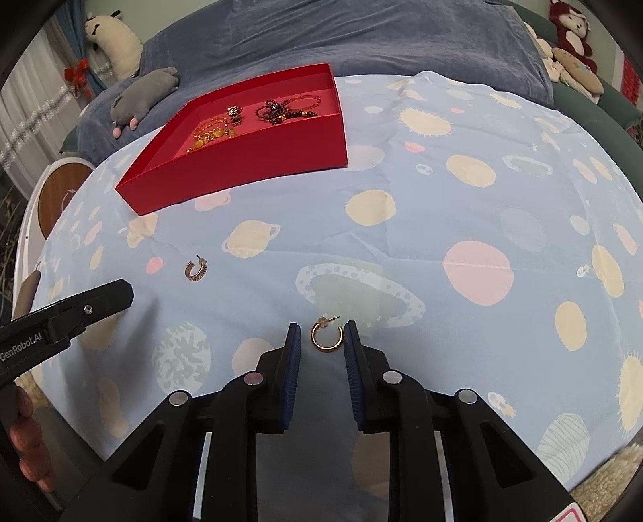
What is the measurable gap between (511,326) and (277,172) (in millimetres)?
206

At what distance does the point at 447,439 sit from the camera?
59mm

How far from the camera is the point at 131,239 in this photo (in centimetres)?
20.7

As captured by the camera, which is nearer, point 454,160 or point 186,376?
point 186,376

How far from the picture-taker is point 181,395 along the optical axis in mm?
64

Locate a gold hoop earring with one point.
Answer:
[327,336]

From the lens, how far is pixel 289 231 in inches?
6.61

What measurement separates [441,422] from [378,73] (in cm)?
92.1

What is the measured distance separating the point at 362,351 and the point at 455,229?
0.107 metres

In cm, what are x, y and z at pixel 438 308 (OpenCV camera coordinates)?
(6.2, 2.0, 12.3)

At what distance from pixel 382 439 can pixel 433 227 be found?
0.128 metres

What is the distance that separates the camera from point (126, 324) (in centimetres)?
15.2

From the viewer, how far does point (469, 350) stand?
4.24 inches

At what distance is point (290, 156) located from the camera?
0.185 metres

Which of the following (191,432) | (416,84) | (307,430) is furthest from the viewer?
(416,84)

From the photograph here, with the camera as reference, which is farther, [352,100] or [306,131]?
[352,100]

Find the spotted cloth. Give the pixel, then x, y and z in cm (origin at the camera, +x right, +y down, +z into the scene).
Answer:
(441, 225), at (7.9, -3.0, 15.0)

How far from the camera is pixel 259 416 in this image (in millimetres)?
63

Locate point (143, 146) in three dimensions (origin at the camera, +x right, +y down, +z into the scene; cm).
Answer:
(-38.7, -26.7, 38.5)
